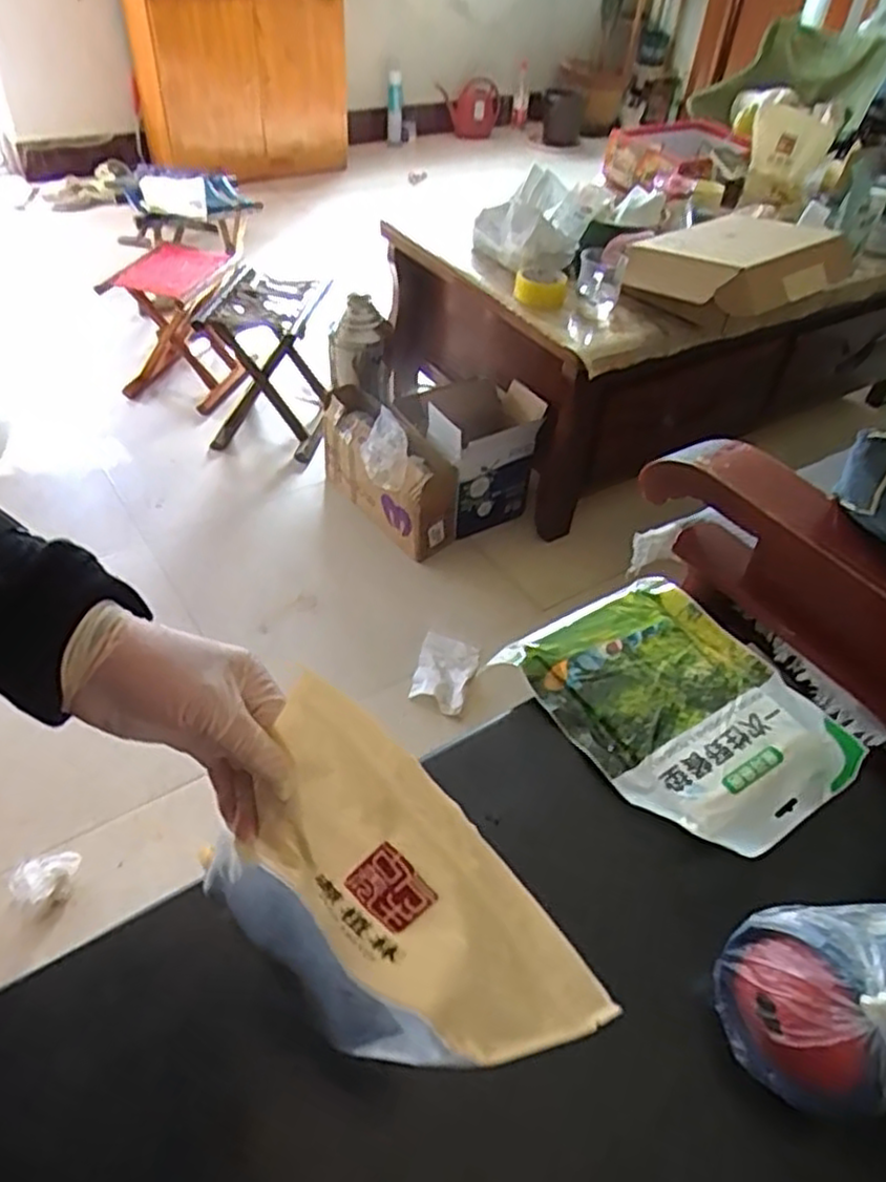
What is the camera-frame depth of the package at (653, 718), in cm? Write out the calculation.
Edges: (565, 615), (802, 822)
Real size across the view ≈ 31.2 cm
Size in pixels = sqrt((802 - 565)^2 + (822 - 615)^2) = 315 px
Focal length ≈ 760 px
Depth = focal length * real size / size in pixels = 760 * 31.2 / 315 = 75.3 cm
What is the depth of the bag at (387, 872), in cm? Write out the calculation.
Edges: (300, 677), (592, 1032)
Real size across the view ≈ 23.6 cm
Size in pixels = sqrt((592 - 300)^2 + (1032 - 677)^2) = 460 px
Depth = focal length * real size / size in pixels = 760 * 23.6 / 460 = 39.0 cm
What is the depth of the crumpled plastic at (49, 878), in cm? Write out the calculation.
Edges: (8, 881), (79, 867)
Real size across the view ≈ 10.5 cm
Size in pixels = sqrt((79 - 8)^2 + (881 - 867)^2) = 72 px
Depth = focal length * real size / size in pixels = 760 * 10.5 / 72 = 110.8 cm
